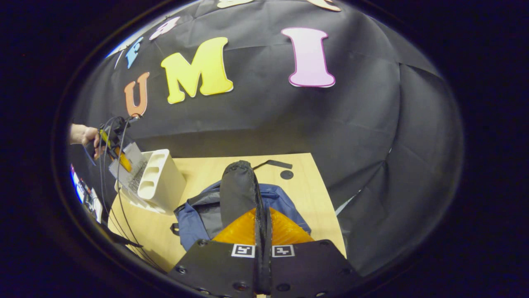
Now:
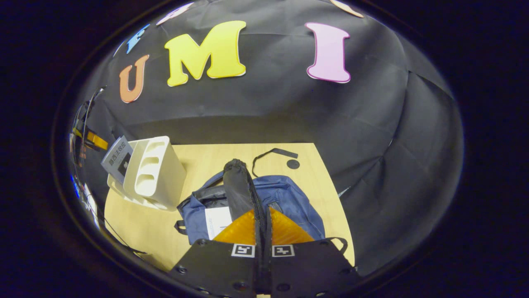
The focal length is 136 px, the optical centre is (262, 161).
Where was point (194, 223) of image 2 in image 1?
[187, 226]
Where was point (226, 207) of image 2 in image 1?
[218, 213]
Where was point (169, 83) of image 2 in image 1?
[169, 101]
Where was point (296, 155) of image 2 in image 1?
[290, 166]
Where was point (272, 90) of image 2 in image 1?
[259, 102]
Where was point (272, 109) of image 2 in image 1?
[263, 121]
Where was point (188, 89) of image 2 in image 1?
[186, 105]
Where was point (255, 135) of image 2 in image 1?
[250, 147]
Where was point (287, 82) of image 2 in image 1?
[273, 93]
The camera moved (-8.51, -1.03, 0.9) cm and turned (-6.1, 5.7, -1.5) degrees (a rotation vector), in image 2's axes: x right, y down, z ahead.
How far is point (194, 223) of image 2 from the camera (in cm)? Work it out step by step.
In image 1: (187, 226)
Lens distortion: too large to triangulate
Depth ≈ 34.1 cm
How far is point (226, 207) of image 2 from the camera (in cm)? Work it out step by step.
In image 1: (218, 213)
Lens distortion: too large to triangulate
Depth ≈ 38.2 cm
